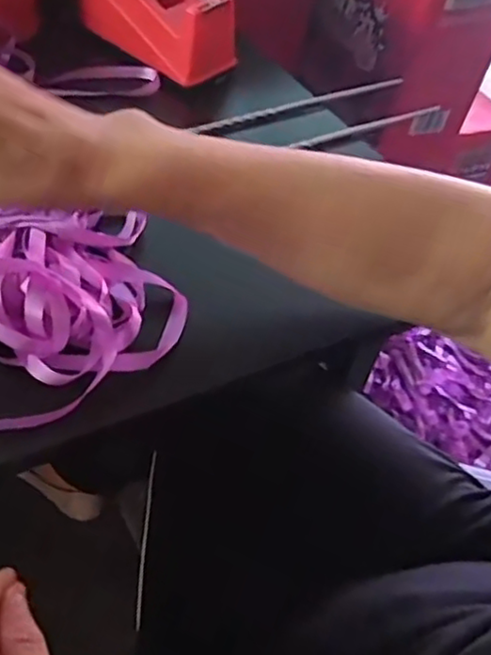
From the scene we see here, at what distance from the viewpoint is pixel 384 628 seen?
0.437 metres

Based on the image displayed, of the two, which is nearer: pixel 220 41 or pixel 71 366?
pixel 71 366

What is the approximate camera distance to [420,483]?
55.0 cm

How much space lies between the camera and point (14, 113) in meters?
0.295

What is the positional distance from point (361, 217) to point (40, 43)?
20.66 inches

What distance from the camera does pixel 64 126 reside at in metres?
0.305

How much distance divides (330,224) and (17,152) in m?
0.155

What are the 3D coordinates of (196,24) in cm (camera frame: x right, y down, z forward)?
(-4.2, -24.2, 52.6)

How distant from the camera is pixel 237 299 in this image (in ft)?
1.608

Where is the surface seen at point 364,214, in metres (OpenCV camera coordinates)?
(0.054, -0.056, 0.336)

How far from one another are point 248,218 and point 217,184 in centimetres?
2.4

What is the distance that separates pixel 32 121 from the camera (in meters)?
0.298

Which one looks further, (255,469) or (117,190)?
(255,469)

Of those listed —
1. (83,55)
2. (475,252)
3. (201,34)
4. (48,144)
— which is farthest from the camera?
(83,55)

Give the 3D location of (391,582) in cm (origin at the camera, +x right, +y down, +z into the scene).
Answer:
(9.2, 16.8, 47.9)

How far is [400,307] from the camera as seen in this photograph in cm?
36.9

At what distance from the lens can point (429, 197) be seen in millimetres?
337

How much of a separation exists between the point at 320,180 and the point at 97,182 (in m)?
0.108

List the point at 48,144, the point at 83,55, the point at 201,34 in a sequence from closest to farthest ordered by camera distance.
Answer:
the point at 48,144 < the point at 201,34 < the point at 83,55

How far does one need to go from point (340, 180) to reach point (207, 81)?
0.282 m

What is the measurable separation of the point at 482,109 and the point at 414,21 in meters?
0.263

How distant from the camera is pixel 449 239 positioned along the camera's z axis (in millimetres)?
341

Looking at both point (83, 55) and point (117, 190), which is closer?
point (117, 190)
